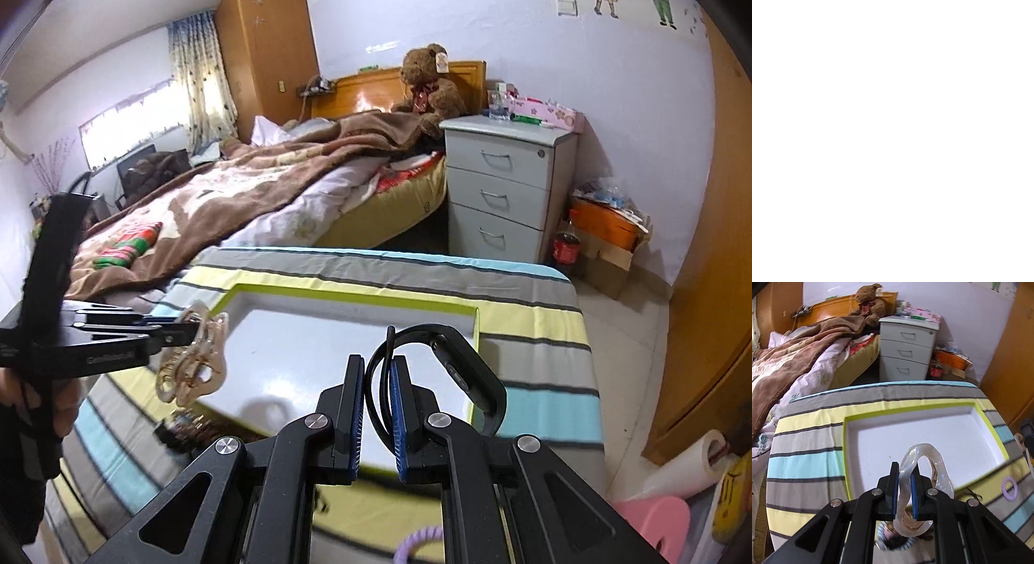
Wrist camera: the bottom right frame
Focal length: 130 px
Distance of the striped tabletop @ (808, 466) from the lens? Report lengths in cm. 18.2 cm
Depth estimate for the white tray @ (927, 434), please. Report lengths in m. 0.233 m
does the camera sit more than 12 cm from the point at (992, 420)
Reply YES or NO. YES
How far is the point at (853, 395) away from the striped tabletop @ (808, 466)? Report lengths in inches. 7.0 in
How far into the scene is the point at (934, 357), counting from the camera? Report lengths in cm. 102.5 cm
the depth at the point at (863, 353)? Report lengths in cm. 77.4 cm
